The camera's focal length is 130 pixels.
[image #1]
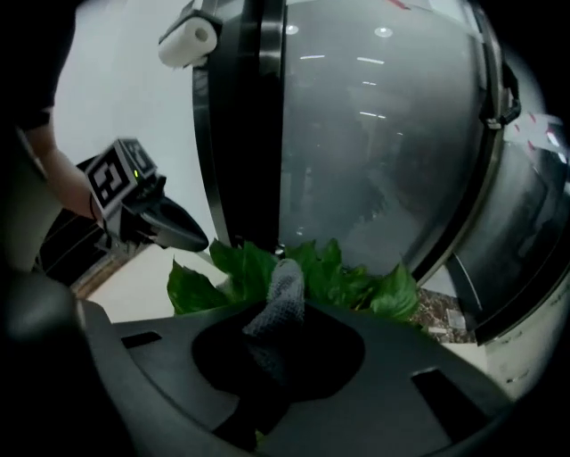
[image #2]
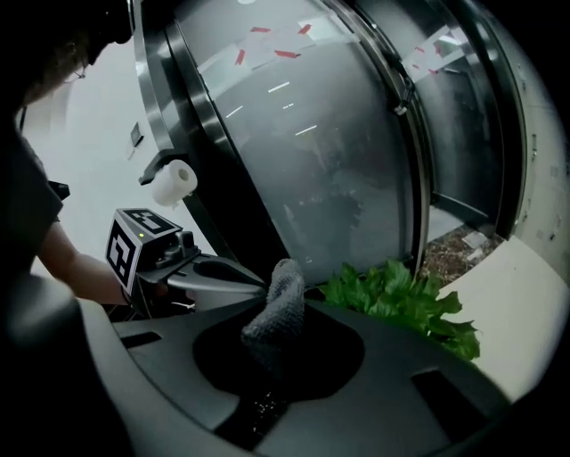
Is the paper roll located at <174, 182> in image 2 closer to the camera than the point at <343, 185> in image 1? Yes.
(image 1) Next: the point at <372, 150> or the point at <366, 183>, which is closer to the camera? The point at <372, 150>.
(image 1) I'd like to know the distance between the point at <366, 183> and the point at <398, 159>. Around 0.128 meters.
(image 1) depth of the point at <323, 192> Around 0.481 meters.
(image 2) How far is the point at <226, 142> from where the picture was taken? Around 0.461 meters.
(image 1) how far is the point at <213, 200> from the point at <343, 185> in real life Around 0.448 meters.
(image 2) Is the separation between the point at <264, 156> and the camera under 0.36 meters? No.
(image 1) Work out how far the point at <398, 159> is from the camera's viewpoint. Around 0.304 meters.
